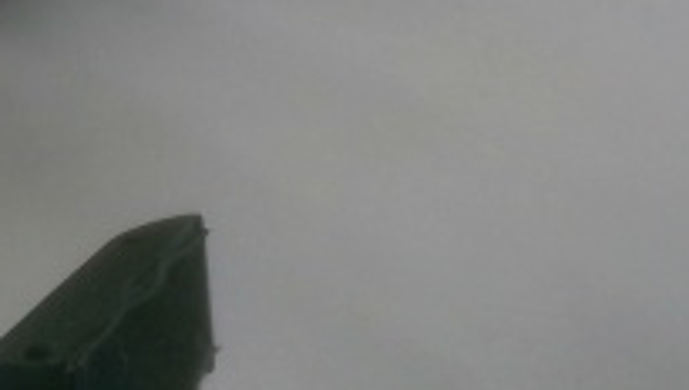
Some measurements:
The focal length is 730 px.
1. How far does the camera sit from the spot at <599, 263>?
(a) 10.4 cm
(b) 44.6 cm
(c) 92.2 cm
(d) 21.5 cm
d
2. Say how far the spot at <512, 294> is from the spot at <337, 136>.
(a) 2.7 cm
(b) 9.5 cm
(c) 5.0 cm
b
3. Depth of the spot at <512, 294> from the viewer?
(a) 5.0 cm
(b) 43.3 cm
(c) 10.2 cm
(d) 21.0 cm
d
4. Work out how far the spot at <381, 220> is from the camera's viewpoint.
(a) 61.5 cm
(b) 23.8 cm
(c) 38.2 cm
(d) 14.8 cm
b
5. Tell me how far into the scene the spot at <556, 247> sits, measured from the camera.
(a) 44.1 cm
(b) 31.3 cm
(c) 62.0 cm
(d) 22.2 cm
d
6. What's the camera's distance to the spot at <337, 136>?
(a) 27.2 cm
(b) 18.4 cm
(c) 40.1 cm
(d) 12.5 cm
a
